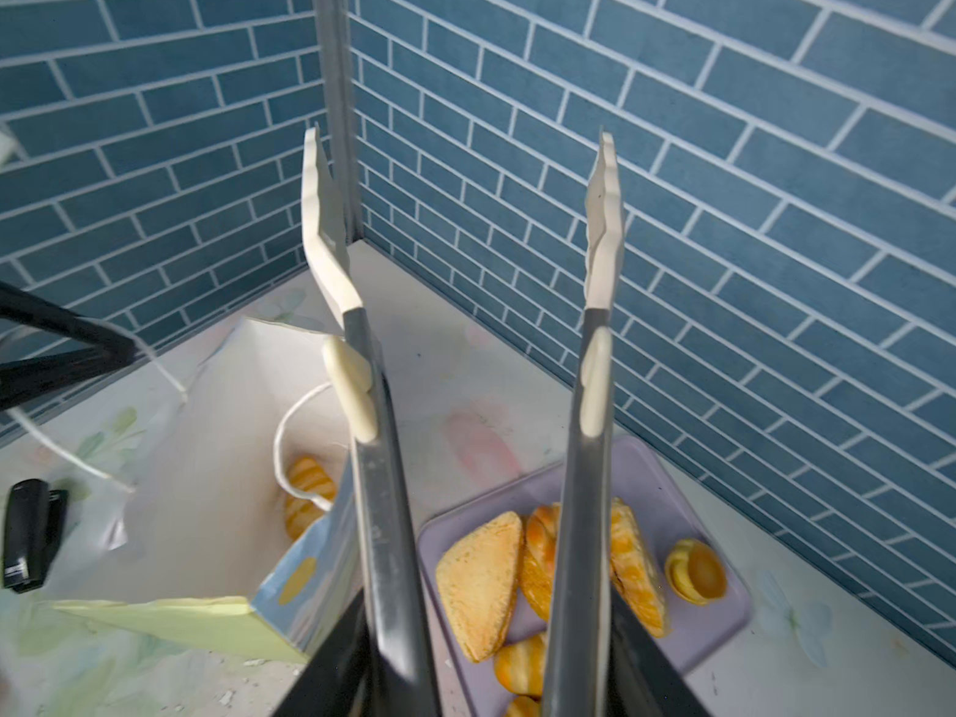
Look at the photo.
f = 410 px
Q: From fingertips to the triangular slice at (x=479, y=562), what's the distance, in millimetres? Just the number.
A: 409
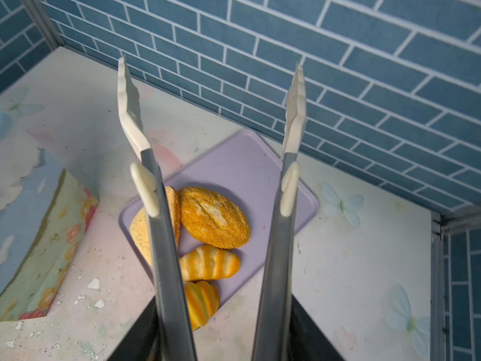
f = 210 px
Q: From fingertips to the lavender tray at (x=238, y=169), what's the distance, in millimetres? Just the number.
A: 423
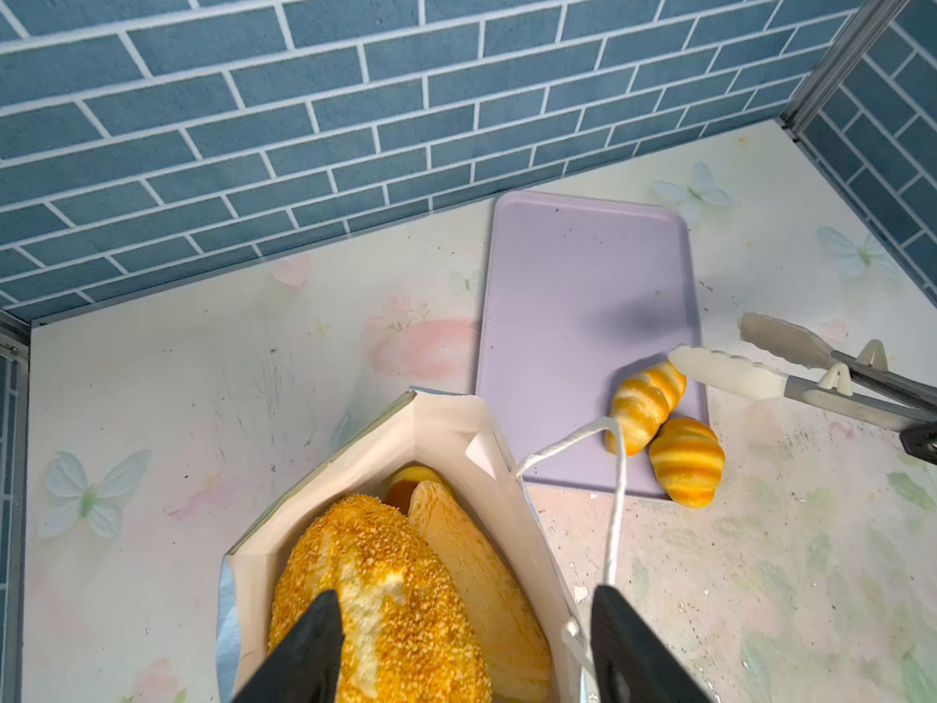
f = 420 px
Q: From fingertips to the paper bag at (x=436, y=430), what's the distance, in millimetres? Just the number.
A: 163
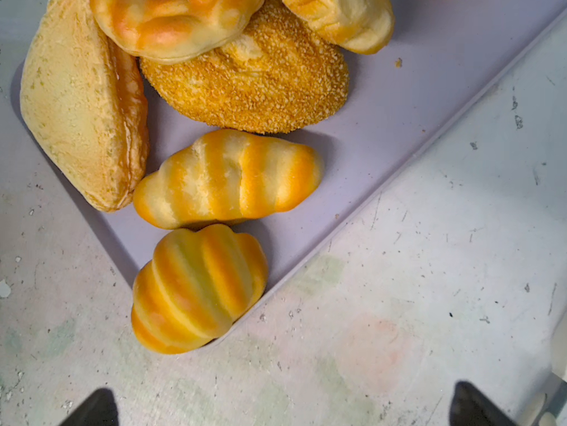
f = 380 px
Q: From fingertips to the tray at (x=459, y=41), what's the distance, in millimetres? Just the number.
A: 259
